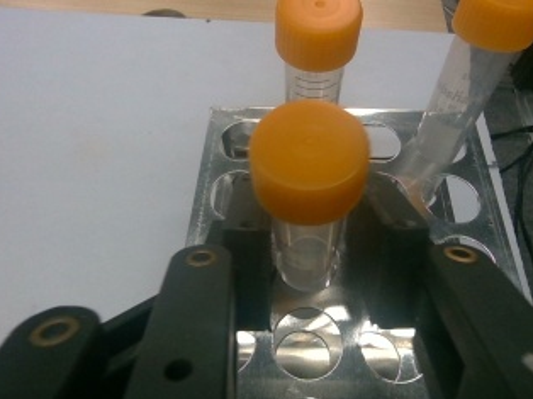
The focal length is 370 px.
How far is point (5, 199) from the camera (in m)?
0.208
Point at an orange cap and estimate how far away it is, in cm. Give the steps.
Pixel: (309, 140)
Edges: (308, 101), (308, 224)
Size in the image = 224 - 101 = 123 px
True size: about 1.9 cm
Depth = focal length * true size / size in the image = 370 * 1.9 / 123 = 5.7 cm
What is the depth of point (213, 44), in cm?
27.7
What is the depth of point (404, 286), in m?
0.077
